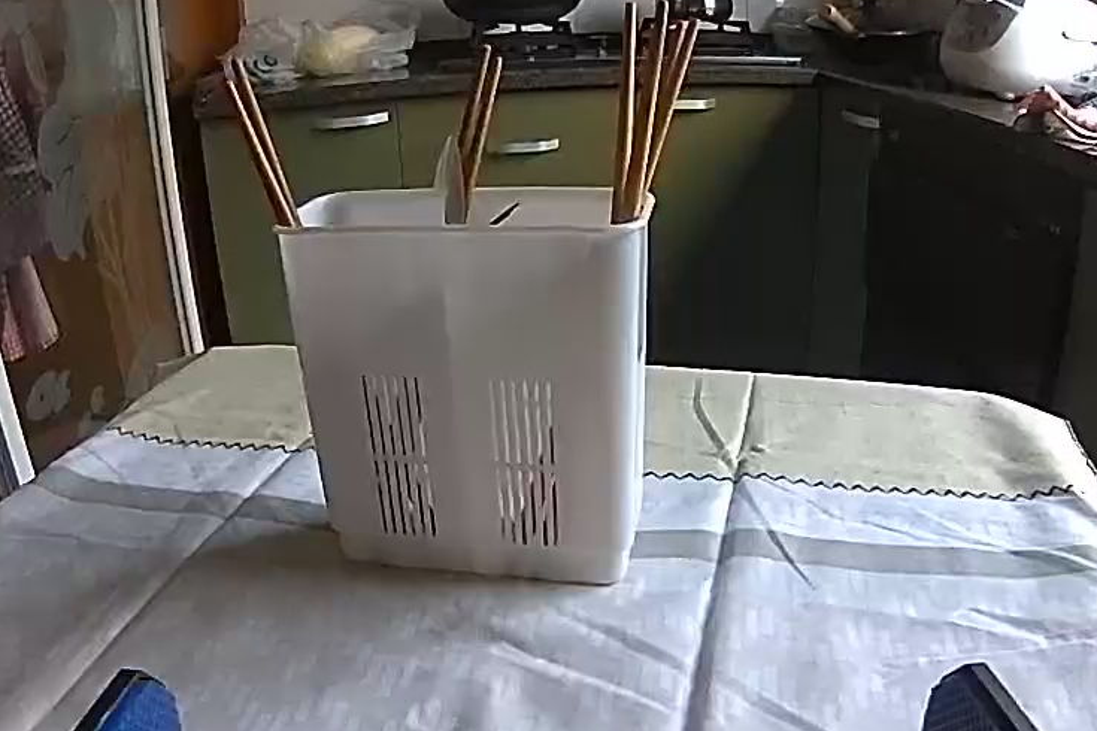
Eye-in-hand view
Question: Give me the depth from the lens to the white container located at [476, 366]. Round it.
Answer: I'd say 35 cm.

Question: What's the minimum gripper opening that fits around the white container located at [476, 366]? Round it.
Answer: 14 cm wide.

